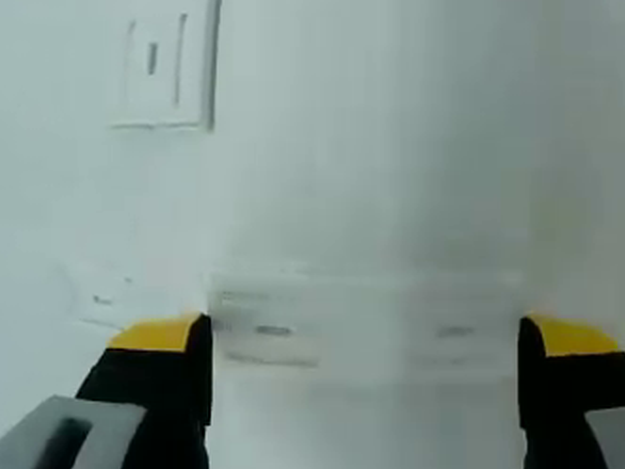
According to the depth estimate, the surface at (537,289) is 12.3 cm from the camera.
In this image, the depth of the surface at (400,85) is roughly 11.8 cm.
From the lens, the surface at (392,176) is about 12.3 cm away.
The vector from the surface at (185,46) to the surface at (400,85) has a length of 7.6 cm.
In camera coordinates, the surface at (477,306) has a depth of 12.7 cm.
